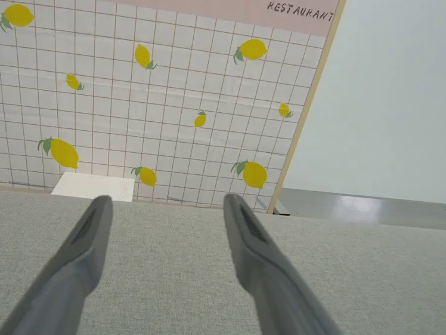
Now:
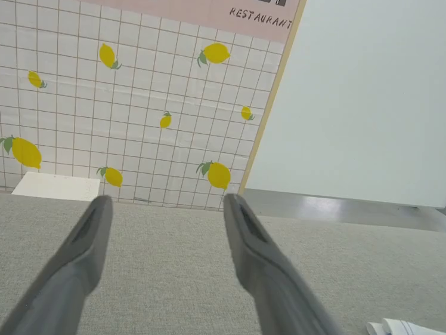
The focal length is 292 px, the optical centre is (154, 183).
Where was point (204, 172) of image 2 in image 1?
[239, 172]
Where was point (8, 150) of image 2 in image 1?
[47, 151]
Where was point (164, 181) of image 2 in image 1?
[198, 181]
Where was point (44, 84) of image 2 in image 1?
[81, 86]
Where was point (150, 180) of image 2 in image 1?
[184, 180]
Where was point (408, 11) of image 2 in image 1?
out of view
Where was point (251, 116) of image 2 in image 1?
[290, 113]
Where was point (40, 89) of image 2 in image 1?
[77, 91]
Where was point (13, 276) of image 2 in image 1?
hidden
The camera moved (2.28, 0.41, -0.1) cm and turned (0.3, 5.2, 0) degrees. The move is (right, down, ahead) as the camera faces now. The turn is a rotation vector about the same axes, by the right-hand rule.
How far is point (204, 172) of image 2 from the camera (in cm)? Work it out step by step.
Same point in image 1: (239, 172)
Lens distortion: small
Without the rotation = (239, 172) rotated by (-0.3, -5.2, 0) degrees = (211, 174)
Parallax in x = 211 - 204 = 7 px, too small to triangulate
Depth ~ 92.6 cm
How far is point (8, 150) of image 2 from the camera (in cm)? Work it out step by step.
Same point in image 1: (47, 151)
Lens distortion: small
Without the rotation = (47, 151) rotated by (-0.3, -5.2, 0) degrees = (16, 151)
Parallax in x = 16 - 8 = 8 px, too small to triangulate
Depth ~ 83.7 cm
